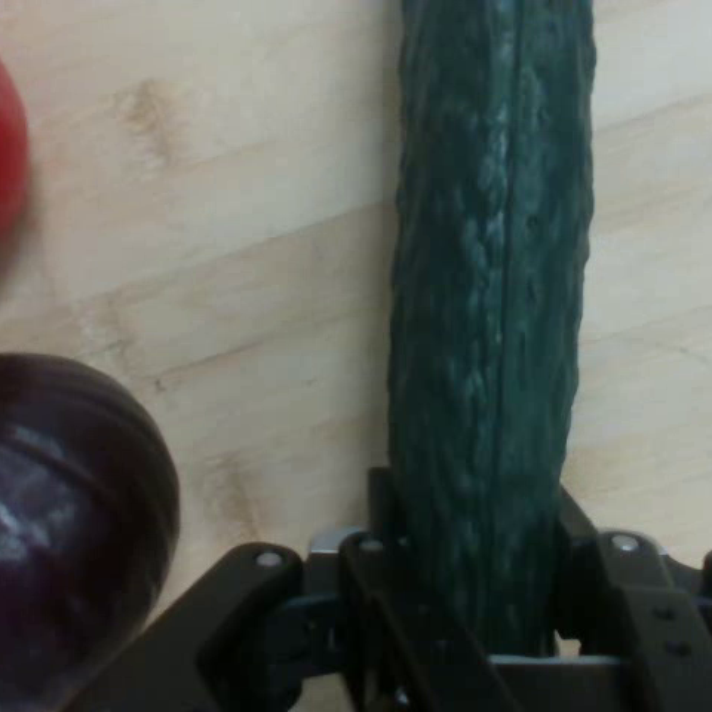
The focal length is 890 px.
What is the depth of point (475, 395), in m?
0.146
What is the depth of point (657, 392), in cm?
21.9
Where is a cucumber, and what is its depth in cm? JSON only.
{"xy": [497, 73], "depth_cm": 14.9}
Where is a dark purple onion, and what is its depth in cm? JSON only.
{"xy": [9, 493], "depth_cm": 16.9}
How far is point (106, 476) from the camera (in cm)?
17.8
